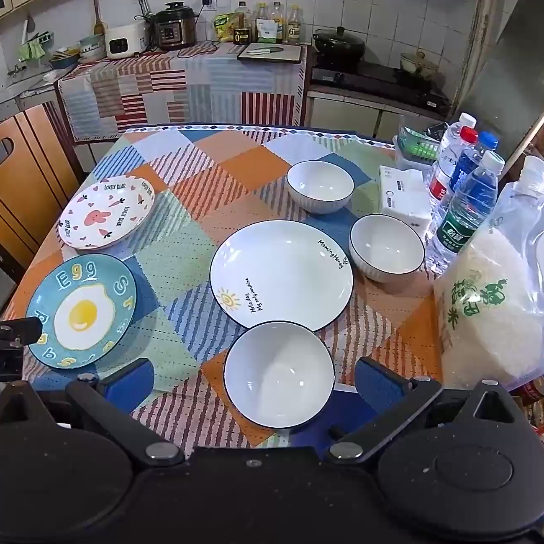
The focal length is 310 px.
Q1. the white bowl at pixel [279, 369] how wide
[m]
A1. Approximately 0.119 m.

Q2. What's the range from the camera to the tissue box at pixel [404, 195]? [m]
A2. Approximately 0.486 m.

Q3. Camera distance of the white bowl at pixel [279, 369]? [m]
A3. Approximately 0.367 m.

